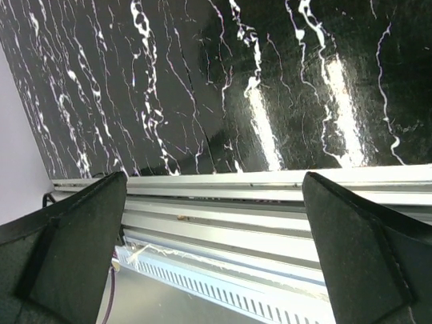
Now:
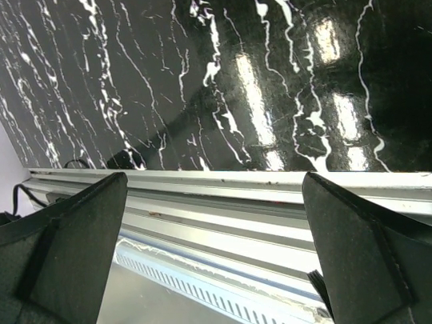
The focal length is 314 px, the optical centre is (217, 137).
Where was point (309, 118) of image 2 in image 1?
[336, 121]
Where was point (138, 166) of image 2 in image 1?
[173, 171]
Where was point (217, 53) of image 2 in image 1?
[258, 69]
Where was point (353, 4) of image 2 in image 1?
[374, 30]
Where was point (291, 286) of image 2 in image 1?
[315, 279]
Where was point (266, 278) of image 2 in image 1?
[290, 272]
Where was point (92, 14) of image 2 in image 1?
[145, 37]
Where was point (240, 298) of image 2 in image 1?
[264, 296]
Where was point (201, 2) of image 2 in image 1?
[247, 28]
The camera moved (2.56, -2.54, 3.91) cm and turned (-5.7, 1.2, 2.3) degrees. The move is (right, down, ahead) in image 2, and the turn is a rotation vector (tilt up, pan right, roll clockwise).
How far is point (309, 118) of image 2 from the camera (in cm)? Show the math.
Same point in image 1: (336, 121)
Lens distortion: small
With the camera's turn undone = (336, 121) rotated by (5.7, -1.2, -2.3) degrees = (328, 85)
Parallax in y = 85 - 118 = -33 px
Pixels from centre = 85 - 137 = -52 px
Depth = (focal length * move down - pixels from centre * move ahead) / parallax = (314 * (-2.54) - (-52) * 3.91) / (-33) = (-797.56 - (-203.32)) / (-33) = -594.24 / (-33) = 18.0 cm
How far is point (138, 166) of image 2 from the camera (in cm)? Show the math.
Same point in image 1: (173, 171)
Lens distortion: small
With the camera's turn undone = (173, 171) rotated by (5.7, -1.2, -2.3) degrees = (167, 142)
Parallax in x = 167 - 138 = 29 px
Pixels from centre = 167 - 217 = -50 px
Depth = (focal length * move right - pixels from centre * move ahead) / parallax = (314 * 2.56 - (-50) * 3.91) / 29 = (803.84 - (-195.5)) / 29 = 999.34 / 29 = 34.5 cm
